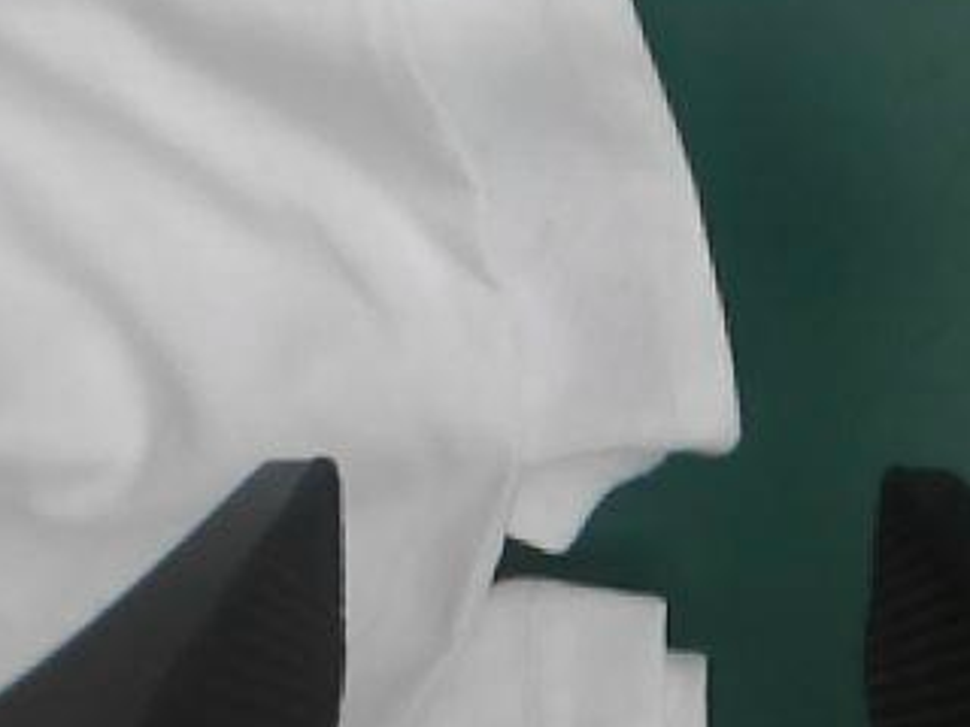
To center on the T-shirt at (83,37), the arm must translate left.
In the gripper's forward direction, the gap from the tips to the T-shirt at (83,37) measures 14.8 centimeters.
